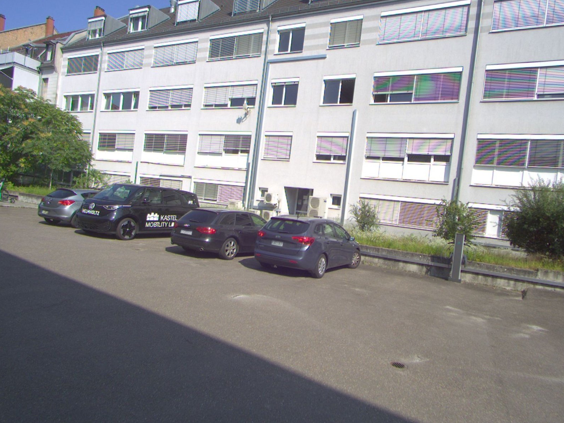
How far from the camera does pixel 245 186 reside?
22031 millimetres

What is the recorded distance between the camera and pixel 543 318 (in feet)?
22.8

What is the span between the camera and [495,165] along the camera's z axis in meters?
15.4

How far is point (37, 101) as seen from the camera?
1051 inches

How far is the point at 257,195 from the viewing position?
21473 mm

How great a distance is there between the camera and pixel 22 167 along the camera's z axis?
25313 mm

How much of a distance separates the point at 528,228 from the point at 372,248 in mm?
5088

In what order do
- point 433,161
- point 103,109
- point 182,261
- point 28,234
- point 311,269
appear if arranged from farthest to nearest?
1. point 103,109
2. point 433,161
3. point 28,234
4. point 182,261
5. point 311,269

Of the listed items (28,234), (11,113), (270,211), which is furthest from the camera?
(11,113)

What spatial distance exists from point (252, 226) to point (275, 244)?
8.17 feet

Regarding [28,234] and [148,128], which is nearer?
[28,234]

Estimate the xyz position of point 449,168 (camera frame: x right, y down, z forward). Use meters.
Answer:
(8.02, -1.98, 16.41)

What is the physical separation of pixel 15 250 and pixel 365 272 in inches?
348

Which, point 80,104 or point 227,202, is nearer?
point 227,202

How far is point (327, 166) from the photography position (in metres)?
19.3

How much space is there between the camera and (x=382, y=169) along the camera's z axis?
18.0 m

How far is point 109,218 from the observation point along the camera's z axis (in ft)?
38.3

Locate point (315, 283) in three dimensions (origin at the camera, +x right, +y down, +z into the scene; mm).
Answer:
(793, 1613, 8146)

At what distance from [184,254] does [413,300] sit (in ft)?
21.2

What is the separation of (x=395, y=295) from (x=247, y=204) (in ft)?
49.0

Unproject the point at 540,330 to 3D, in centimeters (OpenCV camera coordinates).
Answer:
(469, 207, 607)

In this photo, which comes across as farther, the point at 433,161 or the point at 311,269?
the point at 433,161

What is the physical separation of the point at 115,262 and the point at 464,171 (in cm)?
1483
